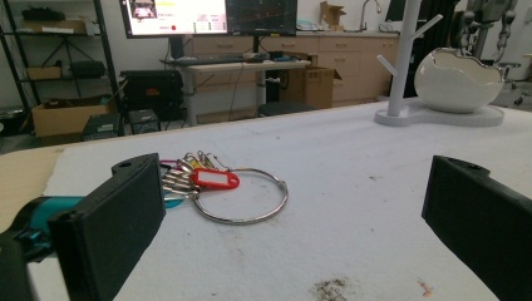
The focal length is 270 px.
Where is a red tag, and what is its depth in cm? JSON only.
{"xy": [207, 178], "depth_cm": 25.8}
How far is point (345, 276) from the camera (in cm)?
16.5
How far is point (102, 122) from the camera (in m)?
1.430
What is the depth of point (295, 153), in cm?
34.4
